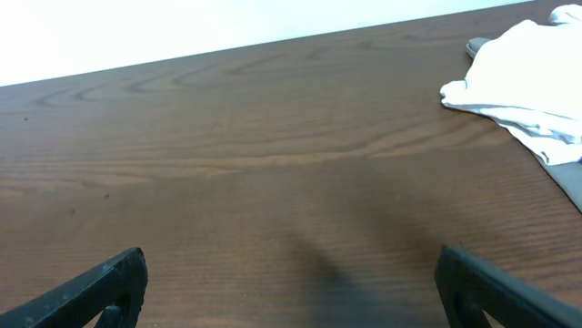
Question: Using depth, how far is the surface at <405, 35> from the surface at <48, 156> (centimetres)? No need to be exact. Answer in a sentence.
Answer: The straight-line distance between the surface at <405, 35> and the surface at <48, 156> is 59 centimetres.

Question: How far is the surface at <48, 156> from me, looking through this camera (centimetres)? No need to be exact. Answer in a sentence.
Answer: From where the picture was taken, the surface at <48, 156> is about 42 centimetres away.

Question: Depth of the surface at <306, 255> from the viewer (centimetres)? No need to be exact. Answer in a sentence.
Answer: In this image, the depth of the surface at <306, 255> is roughly 25 centimetres.

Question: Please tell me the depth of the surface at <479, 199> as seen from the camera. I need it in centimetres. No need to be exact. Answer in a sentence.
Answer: The distance between the lens and the surface at <479, 199> is 25 centimetres.

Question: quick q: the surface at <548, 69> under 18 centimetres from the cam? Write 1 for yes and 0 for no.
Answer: 0

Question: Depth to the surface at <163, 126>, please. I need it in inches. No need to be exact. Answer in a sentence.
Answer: The depth of the surface at <163, 126> is 17 inches.

